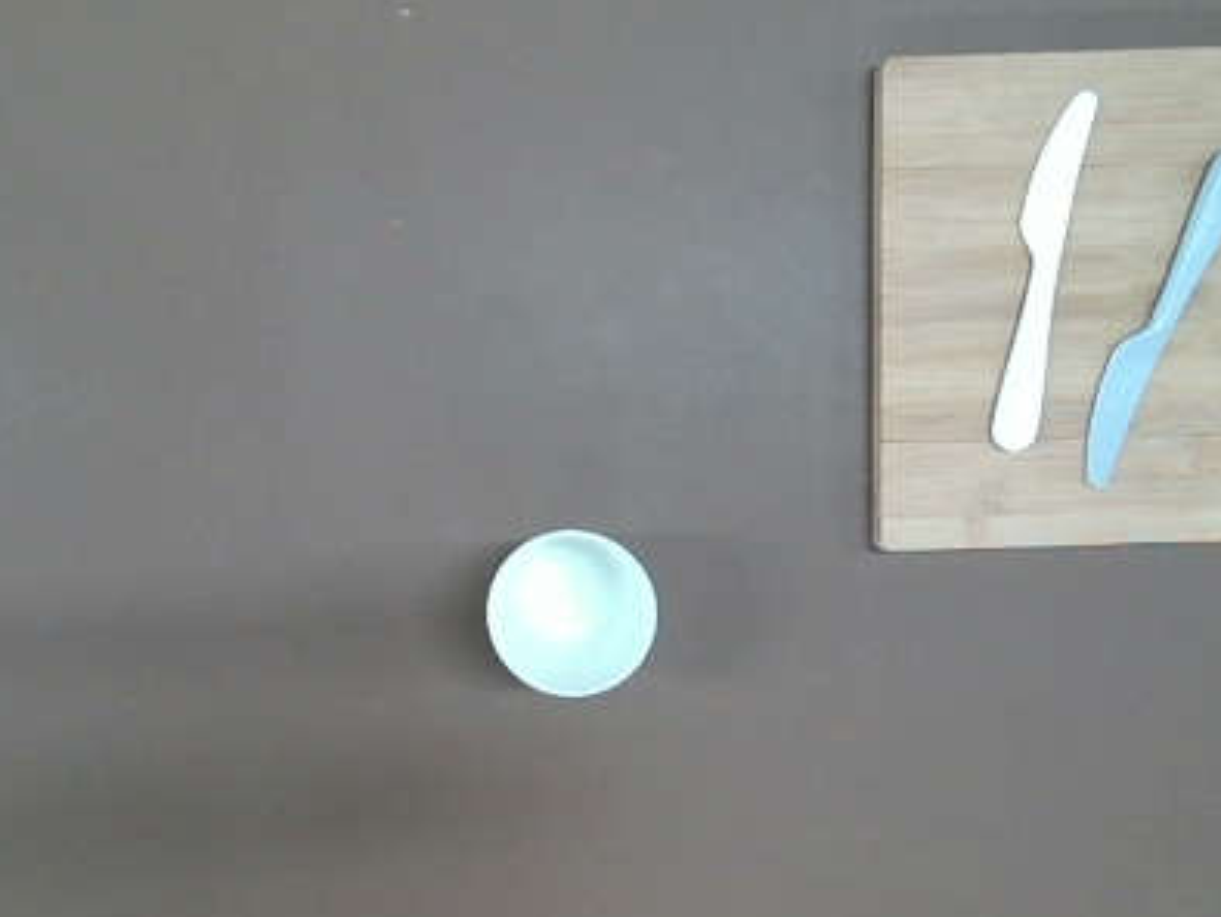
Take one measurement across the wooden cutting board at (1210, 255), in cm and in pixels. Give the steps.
Actual size ~ 23.8 cm
Opposite edges: (1205, 51), (1218, 538)
Apparent size = sqrt((1218 - 1205)**2 + (538 - 51)**2) = 487 px
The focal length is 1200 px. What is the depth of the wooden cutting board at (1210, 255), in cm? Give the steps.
Distance from the camera = focal length * actual size / apparent size = 1200 * 23.8 / 487 = 58.6 cm
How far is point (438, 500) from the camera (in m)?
0.618
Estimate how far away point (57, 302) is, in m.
0.598
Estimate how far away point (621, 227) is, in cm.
59.7
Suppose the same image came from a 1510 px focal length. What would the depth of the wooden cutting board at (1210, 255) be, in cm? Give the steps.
Distance from the camera = focal length * actual size / apparent size = 1510 * 23.8 / 487 = 73.8 cm
